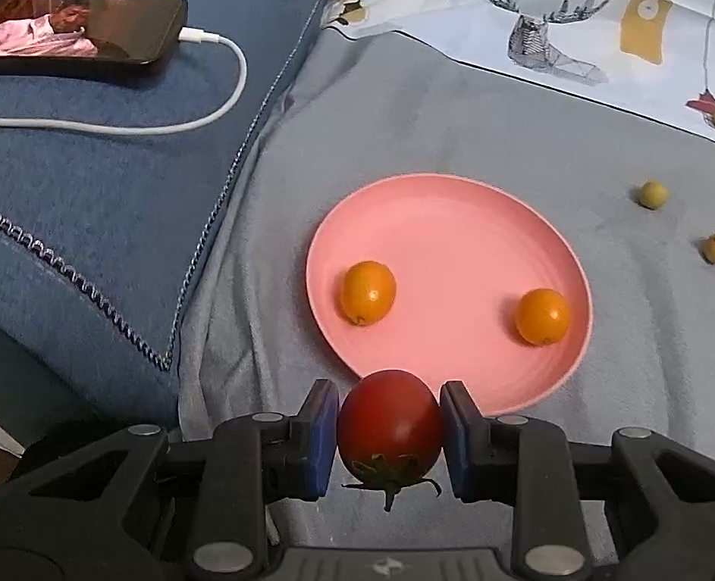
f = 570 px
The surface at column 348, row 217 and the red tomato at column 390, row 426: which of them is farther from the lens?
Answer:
surface at column 348, row 217
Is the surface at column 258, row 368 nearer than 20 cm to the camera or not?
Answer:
Nope
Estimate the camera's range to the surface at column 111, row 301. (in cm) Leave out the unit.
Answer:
24.9
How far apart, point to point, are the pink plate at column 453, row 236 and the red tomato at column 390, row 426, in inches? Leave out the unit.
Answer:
11.9
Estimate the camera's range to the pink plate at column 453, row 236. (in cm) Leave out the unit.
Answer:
42.0
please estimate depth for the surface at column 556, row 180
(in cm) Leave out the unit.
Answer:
48.7
